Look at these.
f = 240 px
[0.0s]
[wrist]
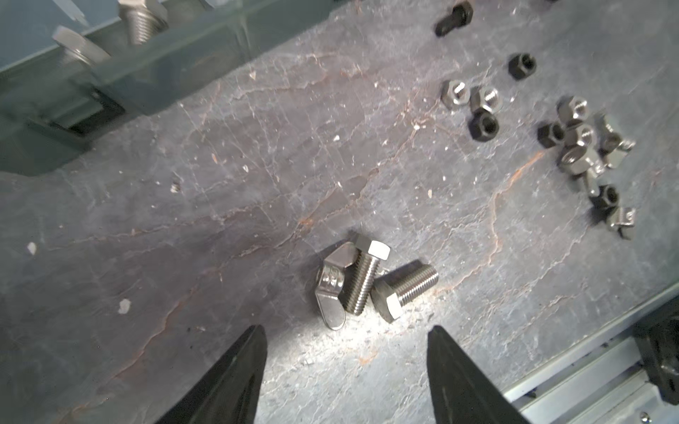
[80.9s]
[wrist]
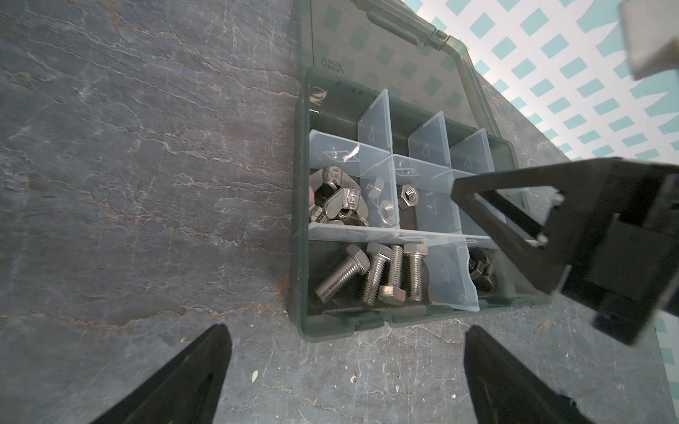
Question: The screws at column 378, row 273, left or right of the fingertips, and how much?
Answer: Right by 0.033 m

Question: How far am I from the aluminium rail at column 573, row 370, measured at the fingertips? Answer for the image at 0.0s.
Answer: 0.250 m

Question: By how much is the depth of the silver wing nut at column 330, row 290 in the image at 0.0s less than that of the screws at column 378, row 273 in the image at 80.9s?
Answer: 0.055 m

